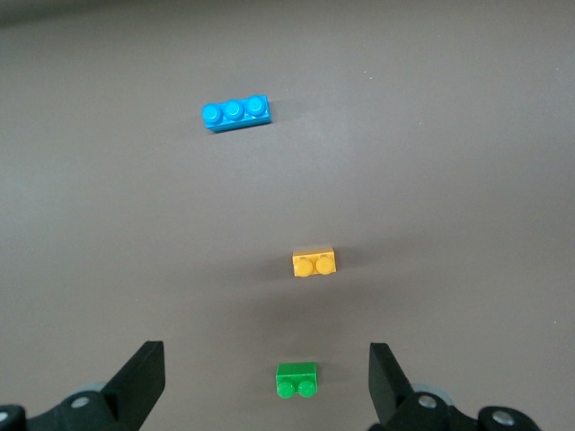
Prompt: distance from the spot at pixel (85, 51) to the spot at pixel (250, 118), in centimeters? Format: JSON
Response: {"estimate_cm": 28.5}

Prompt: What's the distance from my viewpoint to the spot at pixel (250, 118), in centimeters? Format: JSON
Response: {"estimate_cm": 50.4}

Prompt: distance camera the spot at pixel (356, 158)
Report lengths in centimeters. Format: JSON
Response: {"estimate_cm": 53.7}

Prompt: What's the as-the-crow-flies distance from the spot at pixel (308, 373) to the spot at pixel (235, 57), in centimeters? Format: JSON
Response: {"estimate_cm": 50.2}

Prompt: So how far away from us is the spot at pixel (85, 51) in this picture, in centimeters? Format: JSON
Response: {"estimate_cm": 53.5}

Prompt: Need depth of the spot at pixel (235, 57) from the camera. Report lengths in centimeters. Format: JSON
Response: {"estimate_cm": 52.9}

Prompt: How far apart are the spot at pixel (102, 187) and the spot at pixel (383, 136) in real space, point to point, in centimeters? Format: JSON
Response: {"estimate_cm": 45.0}

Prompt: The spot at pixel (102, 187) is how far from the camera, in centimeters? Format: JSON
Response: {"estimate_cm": 55.5}

